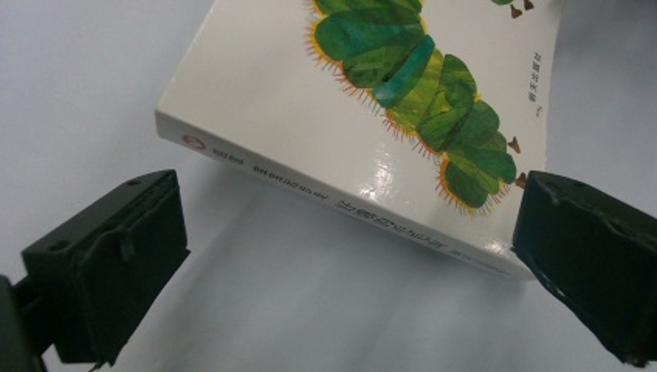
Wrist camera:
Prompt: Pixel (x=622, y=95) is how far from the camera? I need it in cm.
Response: Depth: 16.9 cm.

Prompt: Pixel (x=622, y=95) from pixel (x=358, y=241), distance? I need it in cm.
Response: Approximately 15.9 cm.

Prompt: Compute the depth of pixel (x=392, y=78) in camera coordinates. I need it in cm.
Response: Depth: 10.5 cm.

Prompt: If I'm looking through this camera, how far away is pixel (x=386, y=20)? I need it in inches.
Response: Roughly 4.3 in from the viewpoint.

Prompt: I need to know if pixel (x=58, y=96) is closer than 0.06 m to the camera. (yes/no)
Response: No

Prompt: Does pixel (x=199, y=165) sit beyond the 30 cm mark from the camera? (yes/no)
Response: No

